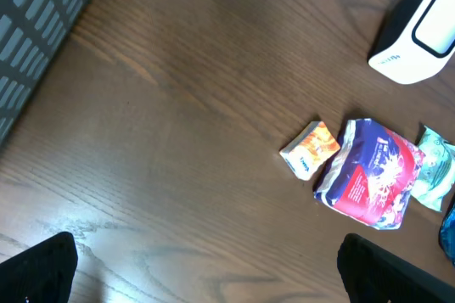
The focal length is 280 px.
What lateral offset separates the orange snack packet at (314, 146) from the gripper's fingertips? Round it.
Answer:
About 15 cm right.
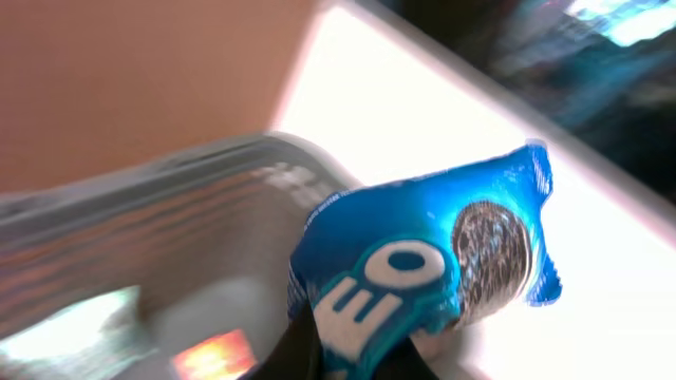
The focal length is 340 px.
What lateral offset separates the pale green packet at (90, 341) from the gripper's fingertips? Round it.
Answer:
About 22 cm left.
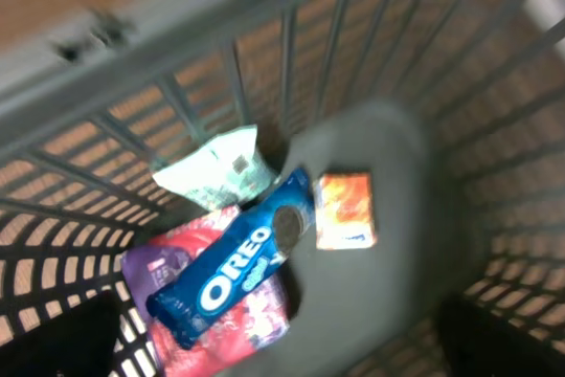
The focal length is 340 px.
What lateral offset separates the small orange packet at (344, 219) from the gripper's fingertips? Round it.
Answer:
About 7 cm right.
